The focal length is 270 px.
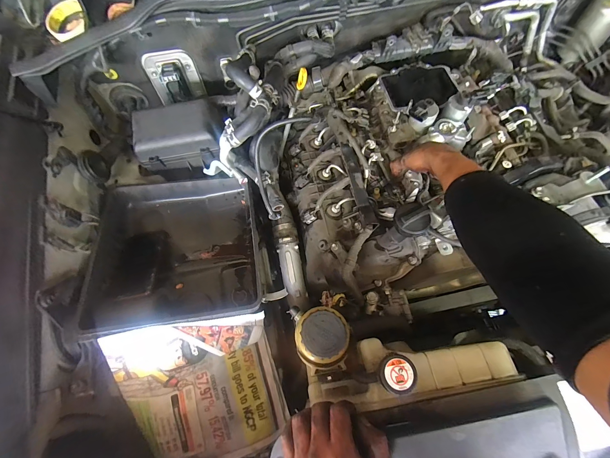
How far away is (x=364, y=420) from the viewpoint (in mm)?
348

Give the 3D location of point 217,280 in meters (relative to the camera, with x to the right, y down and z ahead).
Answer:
(-0.194, 0.115, 0.609)

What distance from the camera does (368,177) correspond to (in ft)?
1.93

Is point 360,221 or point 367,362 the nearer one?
point 367,362

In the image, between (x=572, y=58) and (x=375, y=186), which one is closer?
(x=375, y=186)

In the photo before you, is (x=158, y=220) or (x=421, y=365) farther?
(x=158, y=220)

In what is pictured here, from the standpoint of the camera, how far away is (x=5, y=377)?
380 millimetres

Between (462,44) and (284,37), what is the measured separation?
17.75 inches

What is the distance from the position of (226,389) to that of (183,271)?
0.845ft

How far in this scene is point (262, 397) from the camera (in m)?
0.56

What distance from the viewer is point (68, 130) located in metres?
0.59

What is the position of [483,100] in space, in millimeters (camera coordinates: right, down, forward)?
(387, -277, 594)

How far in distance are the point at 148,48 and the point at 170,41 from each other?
0.176ft

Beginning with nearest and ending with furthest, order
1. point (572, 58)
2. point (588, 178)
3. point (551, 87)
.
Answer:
1. point (588, 178)
2. point (551, 87)
3. point (572, 58)

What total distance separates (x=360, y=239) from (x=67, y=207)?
58.6cm

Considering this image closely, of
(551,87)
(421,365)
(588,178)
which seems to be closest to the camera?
(421,365)

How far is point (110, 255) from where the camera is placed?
554 millimetres

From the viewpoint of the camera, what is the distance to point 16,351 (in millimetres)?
401

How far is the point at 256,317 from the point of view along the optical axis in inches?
22.20

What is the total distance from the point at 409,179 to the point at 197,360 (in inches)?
22.11

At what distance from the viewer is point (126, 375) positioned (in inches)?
18.54

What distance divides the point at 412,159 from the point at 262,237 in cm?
39.2

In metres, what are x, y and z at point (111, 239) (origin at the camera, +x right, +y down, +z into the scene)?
(-0.399, 0.021, 0.565)
